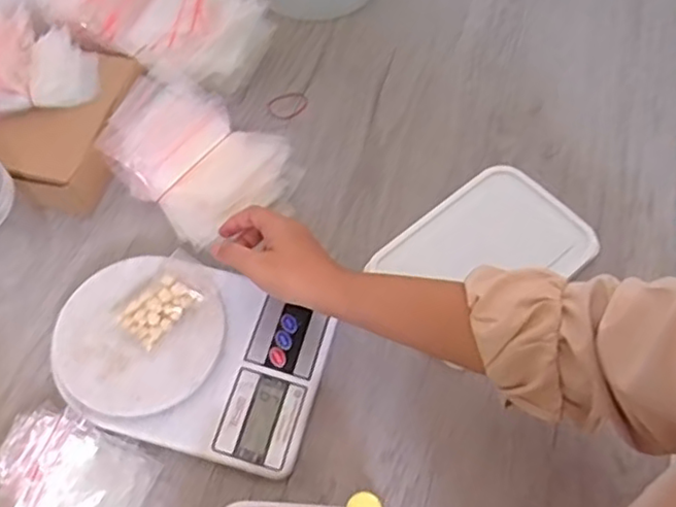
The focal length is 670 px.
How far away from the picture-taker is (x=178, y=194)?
0.615 meters

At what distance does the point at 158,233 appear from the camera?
603 mm

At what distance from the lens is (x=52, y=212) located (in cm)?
62.7

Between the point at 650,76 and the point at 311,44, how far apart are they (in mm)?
355

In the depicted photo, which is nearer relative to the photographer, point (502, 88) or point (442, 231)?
point (442, 231)

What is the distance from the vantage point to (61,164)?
596 millimetres

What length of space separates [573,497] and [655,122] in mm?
385

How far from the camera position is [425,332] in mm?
458

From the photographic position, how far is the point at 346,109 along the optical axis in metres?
0.678

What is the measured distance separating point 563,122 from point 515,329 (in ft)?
1.068

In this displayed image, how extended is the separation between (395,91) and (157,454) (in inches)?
15.95

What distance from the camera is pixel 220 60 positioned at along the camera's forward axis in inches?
25.61

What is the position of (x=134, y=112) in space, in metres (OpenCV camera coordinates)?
(-0.188, -0.130, 0.615)

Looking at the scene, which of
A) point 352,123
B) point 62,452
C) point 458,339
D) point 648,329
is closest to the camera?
point 648,329

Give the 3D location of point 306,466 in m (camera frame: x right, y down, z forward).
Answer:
(-0.024, 0.160, 0.502)

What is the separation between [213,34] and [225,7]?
3.9cm

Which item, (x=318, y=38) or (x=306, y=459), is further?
(x=318, y=38)

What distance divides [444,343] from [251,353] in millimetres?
162

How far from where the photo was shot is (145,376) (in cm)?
50.6

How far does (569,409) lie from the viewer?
0.421 meters

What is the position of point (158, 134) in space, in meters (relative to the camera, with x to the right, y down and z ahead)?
(-0.168, -0.111, 0.622)

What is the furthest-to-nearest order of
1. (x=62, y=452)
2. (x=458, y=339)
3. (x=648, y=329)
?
(x=62, y=452) > (x=458, y=339) > (x=648, y=329)

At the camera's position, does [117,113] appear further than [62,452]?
Yes
